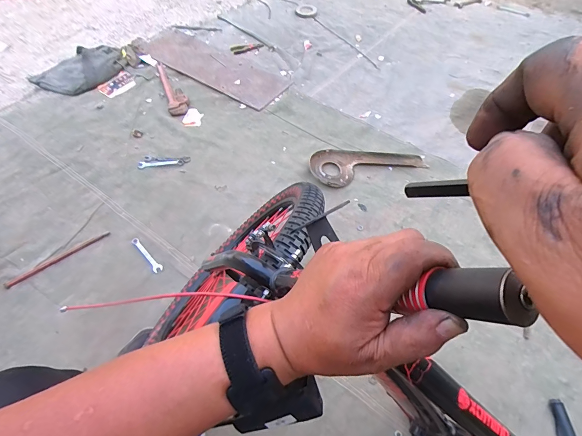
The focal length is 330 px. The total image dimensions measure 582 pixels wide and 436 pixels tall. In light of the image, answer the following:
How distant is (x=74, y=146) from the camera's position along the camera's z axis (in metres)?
1.16

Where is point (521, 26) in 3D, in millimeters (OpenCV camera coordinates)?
(1308, -1087, 1851)

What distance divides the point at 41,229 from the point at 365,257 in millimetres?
1211

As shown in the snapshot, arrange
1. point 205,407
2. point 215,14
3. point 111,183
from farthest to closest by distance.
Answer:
point 215,14
point 111,183
point 205,407

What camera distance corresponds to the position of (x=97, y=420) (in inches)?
8.11

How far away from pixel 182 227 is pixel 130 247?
156 millimetres

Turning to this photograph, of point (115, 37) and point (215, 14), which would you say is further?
point (215, 14)

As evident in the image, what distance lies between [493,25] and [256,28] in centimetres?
133.4

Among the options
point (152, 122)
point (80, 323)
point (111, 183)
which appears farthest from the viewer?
point (152, 122)

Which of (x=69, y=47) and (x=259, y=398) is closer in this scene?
(x=259, y=398)

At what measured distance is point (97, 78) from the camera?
1.28 m

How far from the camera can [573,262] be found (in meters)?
0.08

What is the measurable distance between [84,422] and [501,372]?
92.7 centimetres

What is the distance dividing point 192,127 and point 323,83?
61.1 cm

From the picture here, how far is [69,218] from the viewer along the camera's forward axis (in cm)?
104.4

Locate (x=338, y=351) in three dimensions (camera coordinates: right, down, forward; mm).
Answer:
(30, 84, 206)

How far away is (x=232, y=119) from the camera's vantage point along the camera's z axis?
4.221ft

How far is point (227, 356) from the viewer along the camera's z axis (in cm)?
23.0

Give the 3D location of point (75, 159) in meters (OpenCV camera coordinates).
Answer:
(-0.746, -0.204, 1.131)

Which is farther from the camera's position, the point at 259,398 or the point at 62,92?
the point at 62,92

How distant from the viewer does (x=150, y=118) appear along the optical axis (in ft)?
4.03

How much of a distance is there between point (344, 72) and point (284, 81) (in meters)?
0.28

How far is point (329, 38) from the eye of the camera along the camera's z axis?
1.59m
